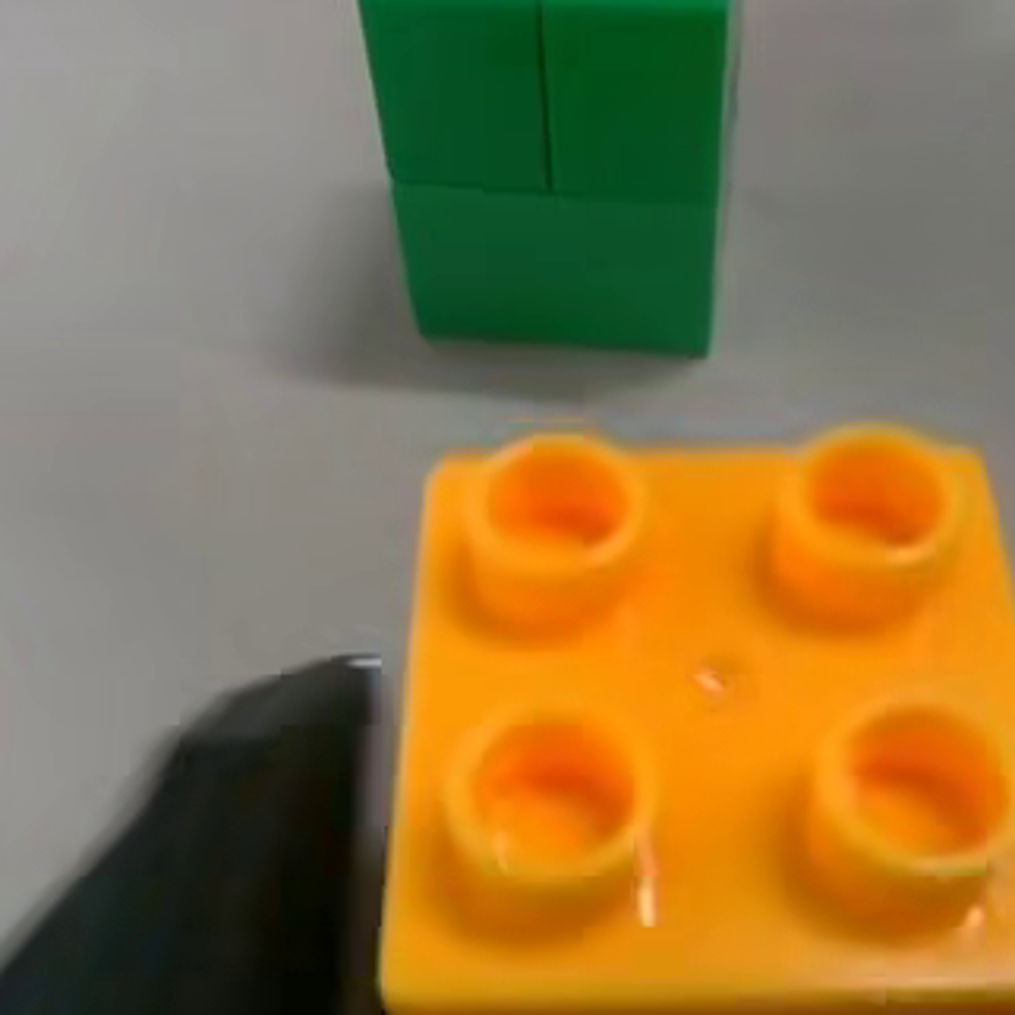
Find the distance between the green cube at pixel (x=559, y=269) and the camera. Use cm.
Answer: 12 cm
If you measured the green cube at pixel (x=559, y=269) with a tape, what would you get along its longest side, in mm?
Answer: 29 mm
